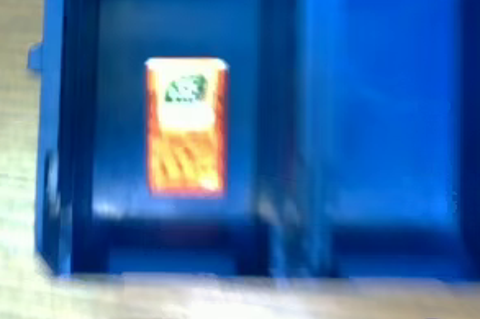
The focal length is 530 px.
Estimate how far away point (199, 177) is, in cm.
23.4
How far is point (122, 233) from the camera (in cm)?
26.3
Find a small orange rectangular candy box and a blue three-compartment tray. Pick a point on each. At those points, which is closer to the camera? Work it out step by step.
Small orange rectangular candy box: pixel (185, 79), depth ≈ 23.0 cm
Blue three-compartment tray: pixel (451, 12), depth ≈ 27.3 cm
Comparison: 23.0 < 27.3
Closer: small orange rectangular candy box
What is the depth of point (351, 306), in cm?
26.9
